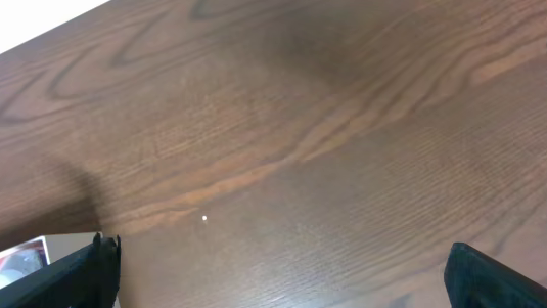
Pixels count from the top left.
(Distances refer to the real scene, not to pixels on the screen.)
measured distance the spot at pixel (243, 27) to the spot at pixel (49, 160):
0.327m
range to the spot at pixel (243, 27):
0.456m
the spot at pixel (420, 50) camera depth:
0.407m
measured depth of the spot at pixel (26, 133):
0.480m
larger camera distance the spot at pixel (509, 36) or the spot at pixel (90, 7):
the spot at pixel (90, 7)
